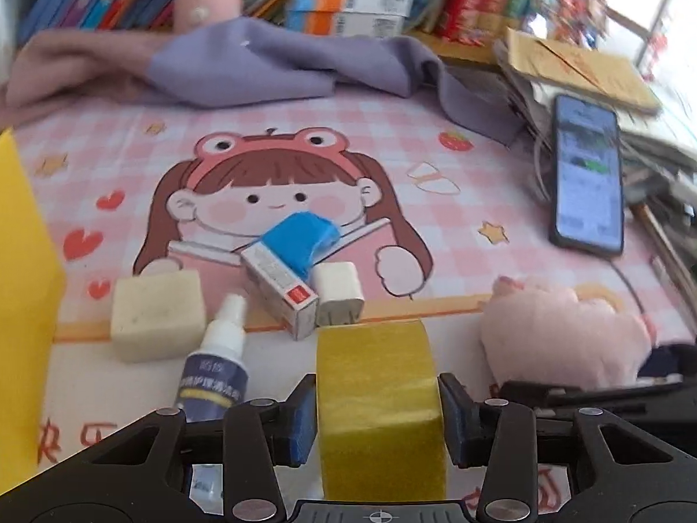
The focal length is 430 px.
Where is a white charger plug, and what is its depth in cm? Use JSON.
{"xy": [338, 294], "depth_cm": 24.3}
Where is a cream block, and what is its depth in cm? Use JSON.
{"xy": [157, 313], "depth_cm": 20.7}
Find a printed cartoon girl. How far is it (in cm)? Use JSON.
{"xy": [266, 193], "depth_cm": 32.5}
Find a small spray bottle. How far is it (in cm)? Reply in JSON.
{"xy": [220, 361], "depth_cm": 19.5}
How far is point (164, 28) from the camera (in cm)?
45.0
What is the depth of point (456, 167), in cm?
39.9
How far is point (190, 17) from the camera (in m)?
0.393
